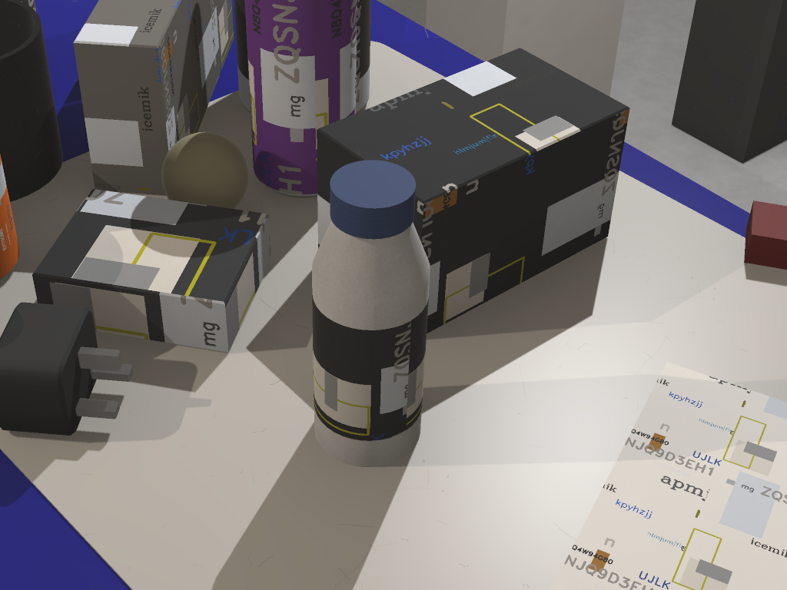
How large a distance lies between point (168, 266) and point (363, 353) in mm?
128

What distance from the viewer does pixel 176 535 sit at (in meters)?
0.463

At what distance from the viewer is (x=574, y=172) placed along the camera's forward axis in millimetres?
566

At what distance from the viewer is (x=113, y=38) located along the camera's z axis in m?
0.584

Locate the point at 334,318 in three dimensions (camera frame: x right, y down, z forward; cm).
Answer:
(-2.1, 0.8, 44.9)

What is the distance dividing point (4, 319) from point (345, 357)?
18.5cm

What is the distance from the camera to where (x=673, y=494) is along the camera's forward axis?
0.485 metres

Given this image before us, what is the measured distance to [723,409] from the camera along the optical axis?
523mm

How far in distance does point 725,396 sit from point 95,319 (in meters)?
0.274

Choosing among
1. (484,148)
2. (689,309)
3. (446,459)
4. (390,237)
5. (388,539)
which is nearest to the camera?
(390,237)

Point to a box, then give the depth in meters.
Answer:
(491, 172), 0.524 meters

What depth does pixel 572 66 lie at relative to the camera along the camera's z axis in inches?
73.49

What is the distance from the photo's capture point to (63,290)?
53.7 cm

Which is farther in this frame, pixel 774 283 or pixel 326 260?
pixel 774 283

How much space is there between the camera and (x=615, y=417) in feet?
1.699

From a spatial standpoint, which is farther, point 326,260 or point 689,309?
point 689,309

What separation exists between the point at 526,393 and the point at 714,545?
0.337ft

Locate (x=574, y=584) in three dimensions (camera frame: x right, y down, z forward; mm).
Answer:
(66, 105, 450)
